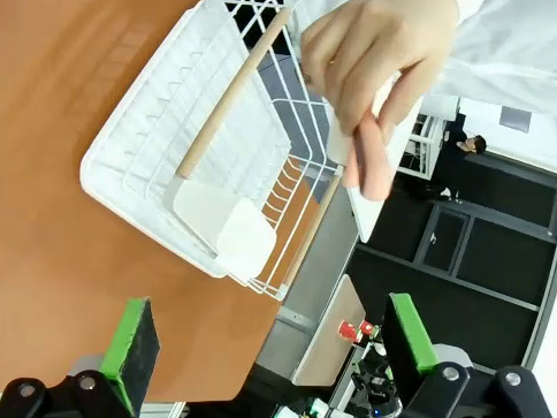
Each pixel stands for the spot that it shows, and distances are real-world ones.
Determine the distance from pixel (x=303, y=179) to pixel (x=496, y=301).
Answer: about 167.4 inches
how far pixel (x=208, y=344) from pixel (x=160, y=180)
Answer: about 17.0 inches
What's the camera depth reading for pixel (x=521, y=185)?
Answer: about 182.6 inches
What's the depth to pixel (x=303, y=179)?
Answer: about 40.0 inches
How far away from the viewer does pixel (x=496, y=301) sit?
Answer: about 169.1 inches
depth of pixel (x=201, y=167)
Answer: about 24.9 inches
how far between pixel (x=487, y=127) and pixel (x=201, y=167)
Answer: about 204.4 inches
